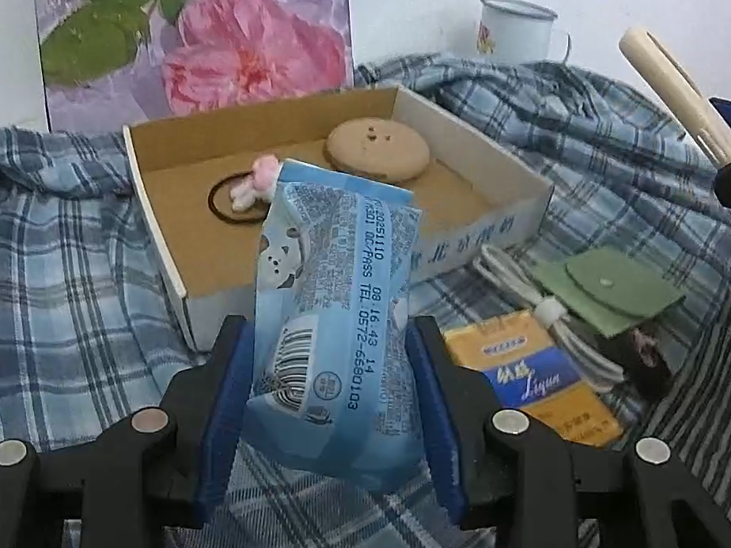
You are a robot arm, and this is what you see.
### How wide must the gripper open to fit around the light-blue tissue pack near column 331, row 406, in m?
0.035 m.

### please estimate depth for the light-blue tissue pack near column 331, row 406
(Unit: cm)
9.1 cm.

